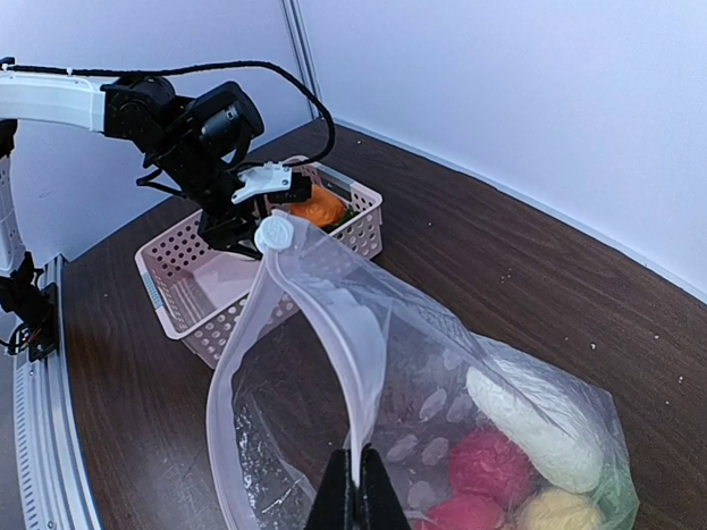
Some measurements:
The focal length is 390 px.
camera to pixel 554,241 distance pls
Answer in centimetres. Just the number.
47.0
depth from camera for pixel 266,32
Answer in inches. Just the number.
30.4
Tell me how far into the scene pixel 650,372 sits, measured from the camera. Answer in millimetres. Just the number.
310
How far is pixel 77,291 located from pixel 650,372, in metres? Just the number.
0.879
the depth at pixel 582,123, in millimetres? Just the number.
416
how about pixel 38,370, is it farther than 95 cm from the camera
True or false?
False.
